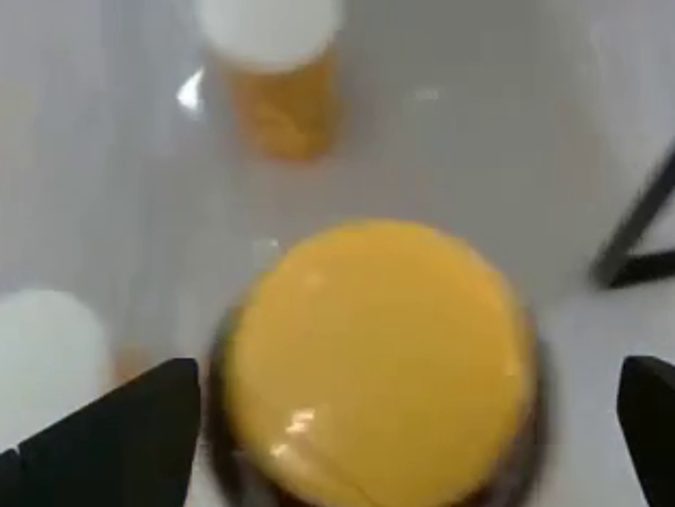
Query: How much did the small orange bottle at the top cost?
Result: The photo can't show that.
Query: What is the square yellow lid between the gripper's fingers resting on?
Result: The yellow lid is round, not square, and it sits on top of a dark container.
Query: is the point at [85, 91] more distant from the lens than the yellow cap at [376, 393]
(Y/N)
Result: Y
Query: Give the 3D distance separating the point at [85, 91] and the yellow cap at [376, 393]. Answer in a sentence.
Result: In the real scene, the point at [85, 91] and the yellow cap at [376, 393] are separated by 9.6 inches, point to point.
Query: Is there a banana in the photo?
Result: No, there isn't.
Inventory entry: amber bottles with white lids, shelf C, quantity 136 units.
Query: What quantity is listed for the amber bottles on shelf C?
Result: 136 units
